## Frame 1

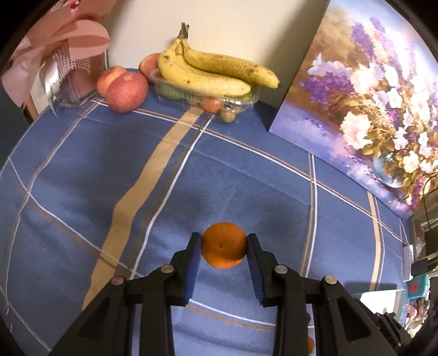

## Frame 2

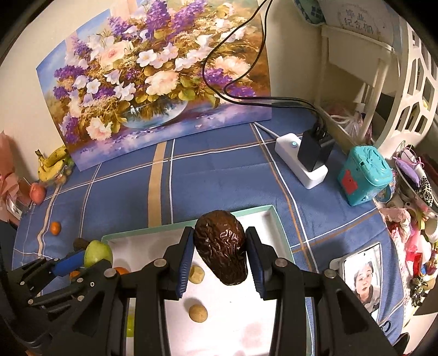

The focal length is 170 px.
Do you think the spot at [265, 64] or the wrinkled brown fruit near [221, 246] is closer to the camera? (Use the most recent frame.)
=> The wrinkled brown fruit near [221, 246].
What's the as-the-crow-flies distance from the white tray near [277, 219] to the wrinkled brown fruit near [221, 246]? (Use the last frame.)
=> 5.5 in.
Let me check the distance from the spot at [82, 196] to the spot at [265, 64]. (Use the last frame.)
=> 21.4 in.
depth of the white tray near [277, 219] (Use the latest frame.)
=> 8.6 in.
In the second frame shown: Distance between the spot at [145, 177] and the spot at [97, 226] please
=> 5.9 in.
